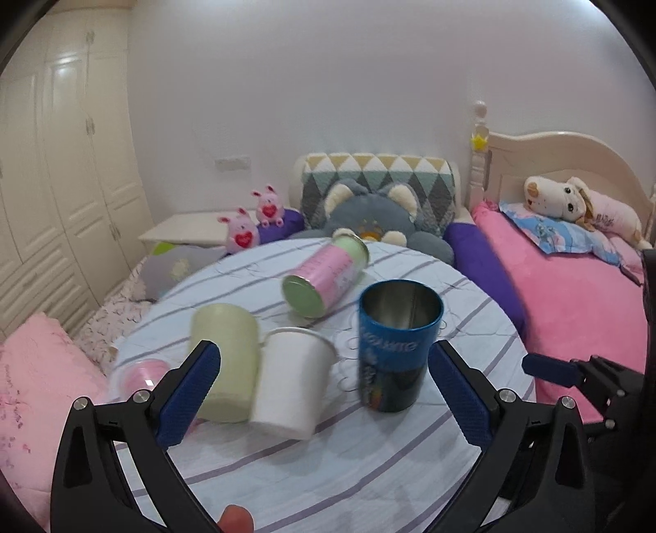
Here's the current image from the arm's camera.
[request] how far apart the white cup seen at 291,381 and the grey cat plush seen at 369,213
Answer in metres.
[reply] 0.798 m
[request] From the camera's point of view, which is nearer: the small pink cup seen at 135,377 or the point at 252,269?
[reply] the small pink cup seen at 135,377
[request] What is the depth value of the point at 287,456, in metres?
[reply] 0.175 m
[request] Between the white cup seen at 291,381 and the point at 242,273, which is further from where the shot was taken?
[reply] the point at 242,273
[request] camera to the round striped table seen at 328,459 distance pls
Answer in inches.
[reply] 6.7 in
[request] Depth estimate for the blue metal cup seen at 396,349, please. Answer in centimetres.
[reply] 16.0 cm
